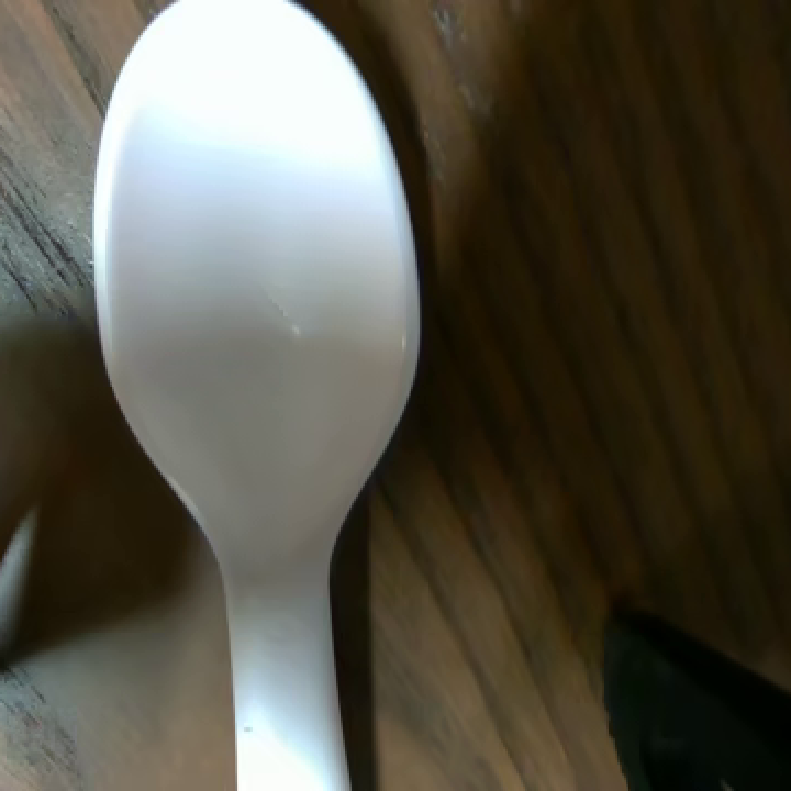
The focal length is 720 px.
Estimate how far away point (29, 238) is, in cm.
7.9
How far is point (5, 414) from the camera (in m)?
0.09
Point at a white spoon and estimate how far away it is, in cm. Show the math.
Pixel: (251, 218)
Edge pixels: (117, 395), (405, 395)
Span in pixels = 405 - 117 = 288 px
Physical span ≈ 3.3 cm
Depth = focal length × physical span / span in pixels = 720 × 3.3 / 288 = 8.2 cm
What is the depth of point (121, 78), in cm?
7.2
